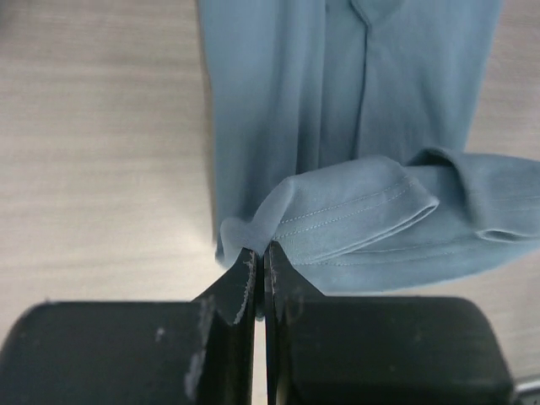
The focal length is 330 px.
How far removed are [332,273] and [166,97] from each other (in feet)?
0.56

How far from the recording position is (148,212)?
266 millimetres

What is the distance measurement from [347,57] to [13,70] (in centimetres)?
23.7

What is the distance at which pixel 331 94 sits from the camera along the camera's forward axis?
0.27 m

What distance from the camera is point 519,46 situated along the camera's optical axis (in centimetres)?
29.7

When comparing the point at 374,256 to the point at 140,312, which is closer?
the point at 140,312

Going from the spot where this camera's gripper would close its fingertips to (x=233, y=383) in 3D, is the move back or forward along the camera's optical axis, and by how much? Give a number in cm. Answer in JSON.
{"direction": "back", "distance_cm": 9.3}

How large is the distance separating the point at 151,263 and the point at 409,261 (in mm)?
203

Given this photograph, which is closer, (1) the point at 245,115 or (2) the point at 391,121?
(1) the point at 245,115

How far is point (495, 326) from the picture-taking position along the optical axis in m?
0.41

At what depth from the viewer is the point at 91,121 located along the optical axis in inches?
9.26

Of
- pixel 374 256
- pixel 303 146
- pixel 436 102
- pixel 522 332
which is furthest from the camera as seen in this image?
pixel 522 332

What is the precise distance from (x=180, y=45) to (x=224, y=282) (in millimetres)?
201

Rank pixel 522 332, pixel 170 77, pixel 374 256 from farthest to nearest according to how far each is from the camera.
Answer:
pixel 522 332
pixel 170 77
pixel 374 256

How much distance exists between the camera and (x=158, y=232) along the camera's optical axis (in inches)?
10.75

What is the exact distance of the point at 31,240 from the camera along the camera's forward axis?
0.25m

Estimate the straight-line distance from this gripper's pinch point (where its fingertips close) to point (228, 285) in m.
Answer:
0.06

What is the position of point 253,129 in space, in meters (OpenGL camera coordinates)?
(-0.014, 0.059, -0.261)

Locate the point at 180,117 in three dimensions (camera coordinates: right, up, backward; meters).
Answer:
(-0.068, 0.065, -0.249)

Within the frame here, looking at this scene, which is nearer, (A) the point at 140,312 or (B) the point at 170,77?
(A) the point at 140,312

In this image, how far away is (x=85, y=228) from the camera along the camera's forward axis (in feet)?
0.85

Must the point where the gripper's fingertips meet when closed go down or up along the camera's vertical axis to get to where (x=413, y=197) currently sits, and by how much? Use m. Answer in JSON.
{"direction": "up", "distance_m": 0.022}

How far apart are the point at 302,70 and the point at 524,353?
485 millimetres

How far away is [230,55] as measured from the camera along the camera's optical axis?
24.3 centimetres

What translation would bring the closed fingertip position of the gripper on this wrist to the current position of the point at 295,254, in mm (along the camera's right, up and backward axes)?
(15, -6, -10)

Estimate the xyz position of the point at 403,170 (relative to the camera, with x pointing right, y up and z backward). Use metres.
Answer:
(0.072, 0.018, -0.178)

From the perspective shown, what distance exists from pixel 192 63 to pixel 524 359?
21.95 inches
